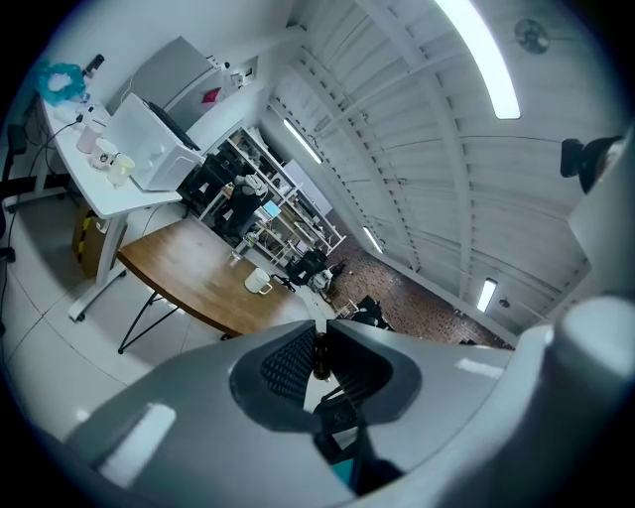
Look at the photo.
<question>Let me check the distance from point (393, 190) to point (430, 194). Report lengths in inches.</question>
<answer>34.7 in.</answer>
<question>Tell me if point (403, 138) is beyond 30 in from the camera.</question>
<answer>Yes.</answer>
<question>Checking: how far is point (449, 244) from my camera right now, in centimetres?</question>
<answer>265.6 cm.</answer>
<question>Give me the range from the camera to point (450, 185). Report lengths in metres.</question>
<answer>1.820 m.</answer>
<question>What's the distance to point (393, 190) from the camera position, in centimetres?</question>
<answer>304.5 cm.</answer>
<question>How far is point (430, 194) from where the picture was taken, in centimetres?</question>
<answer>232.2 cm.</answer>
